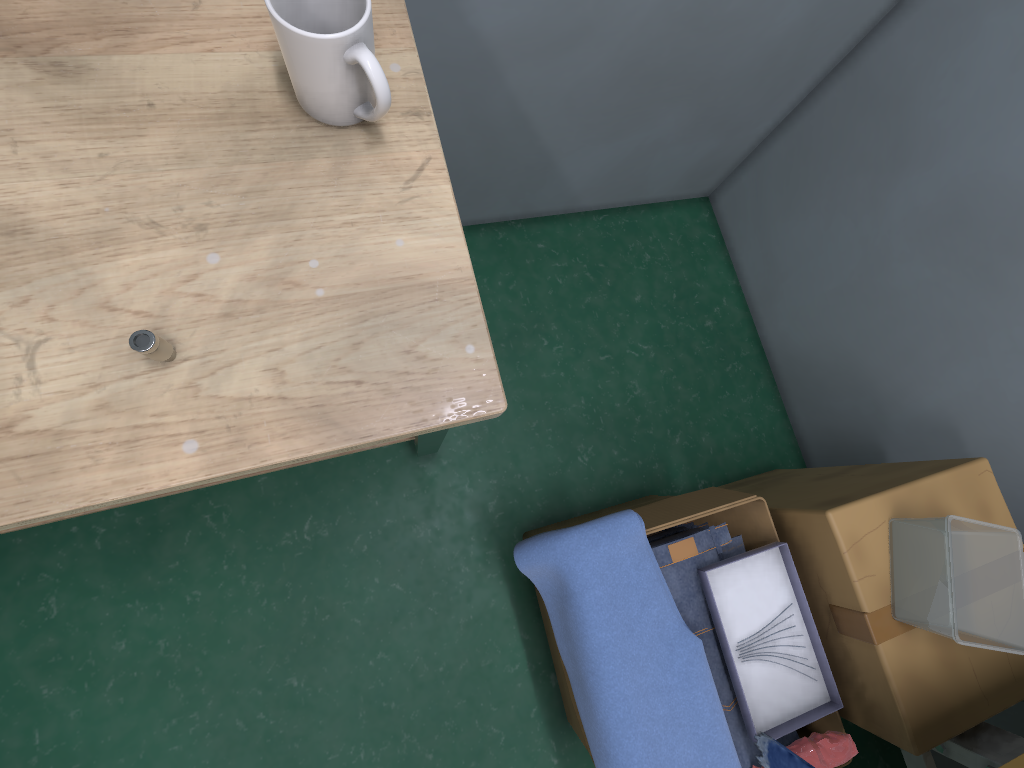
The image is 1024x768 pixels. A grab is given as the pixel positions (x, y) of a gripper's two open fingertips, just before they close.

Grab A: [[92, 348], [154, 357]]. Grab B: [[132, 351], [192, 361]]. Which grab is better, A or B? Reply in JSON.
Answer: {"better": "B", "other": "finger_hits_object"}

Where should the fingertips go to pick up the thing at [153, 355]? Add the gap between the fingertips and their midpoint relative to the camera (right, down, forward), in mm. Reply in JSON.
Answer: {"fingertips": [[146, 373], [181, 332]], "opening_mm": 39, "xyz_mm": [-271, -24, 360]}

